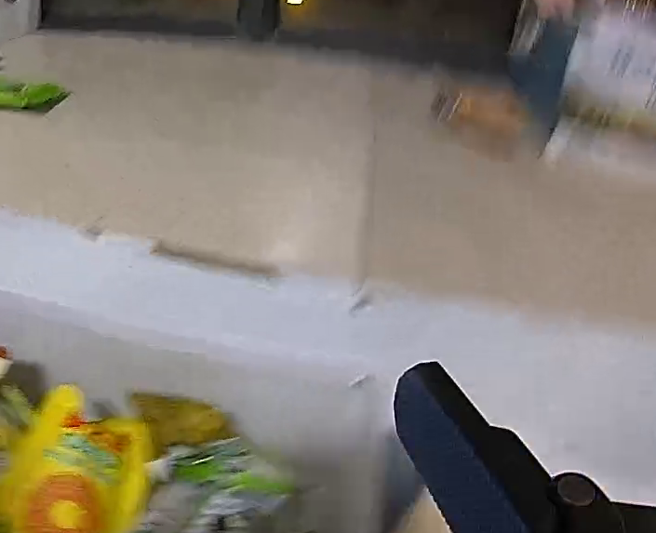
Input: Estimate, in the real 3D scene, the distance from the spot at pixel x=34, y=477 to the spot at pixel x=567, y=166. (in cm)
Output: Somewhere around 57cm.
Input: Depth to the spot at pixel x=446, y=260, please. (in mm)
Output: 408mm, roughly.
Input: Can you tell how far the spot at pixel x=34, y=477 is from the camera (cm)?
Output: I'd say 26cm.
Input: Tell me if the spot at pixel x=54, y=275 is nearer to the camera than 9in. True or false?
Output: False.
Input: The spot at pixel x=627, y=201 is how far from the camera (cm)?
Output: Roughly 55cm.
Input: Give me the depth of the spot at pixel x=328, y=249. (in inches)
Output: It's roughly 16in from the lens.
